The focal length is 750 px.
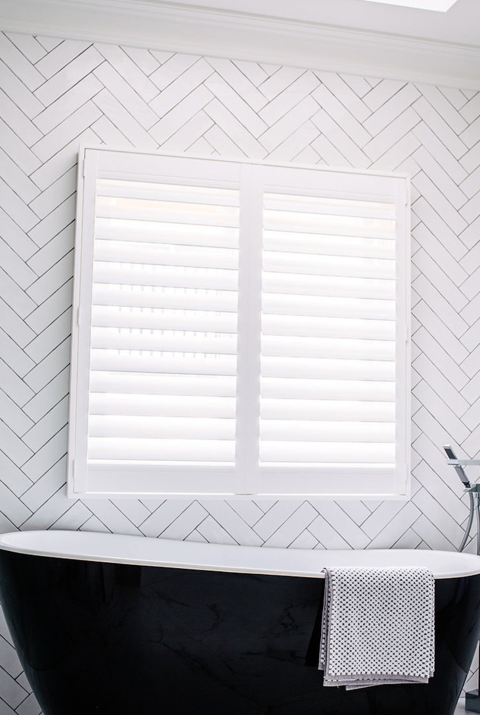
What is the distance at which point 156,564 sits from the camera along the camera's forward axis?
6.94 ft

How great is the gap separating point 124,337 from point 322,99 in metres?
1.33

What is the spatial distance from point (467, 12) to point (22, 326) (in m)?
2.10

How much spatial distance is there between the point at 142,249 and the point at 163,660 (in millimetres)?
1540

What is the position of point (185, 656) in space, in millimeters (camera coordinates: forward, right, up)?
(2108, -154, -849)

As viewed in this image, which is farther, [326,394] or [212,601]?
[326,394]

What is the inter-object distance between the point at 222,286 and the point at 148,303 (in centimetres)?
30

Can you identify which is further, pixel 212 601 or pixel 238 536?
pixel 238 536

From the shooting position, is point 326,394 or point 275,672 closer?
point 275,672

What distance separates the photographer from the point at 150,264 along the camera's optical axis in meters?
2.94

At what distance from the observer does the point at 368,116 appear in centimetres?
325

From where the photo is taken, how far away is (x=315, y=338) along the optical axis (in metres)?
3.05

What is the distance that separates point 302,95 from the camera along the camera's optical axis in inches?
126

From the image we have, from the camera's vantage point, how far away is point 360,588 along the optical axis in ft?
7.20

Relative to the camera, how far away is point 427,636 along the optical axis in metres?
2.23

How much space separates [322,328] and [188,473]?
80cm

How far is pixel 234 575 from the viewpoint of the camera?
215cm

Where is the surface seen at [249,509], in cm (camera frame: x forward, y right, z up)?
(293, 4, -60)

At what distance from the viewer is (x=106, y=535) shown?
2.77 metres

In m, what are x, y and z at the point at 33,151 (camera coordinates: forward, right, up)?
(2.94, -0.79, 0.79)

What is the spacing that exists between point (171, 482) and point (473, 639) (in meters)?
1.22
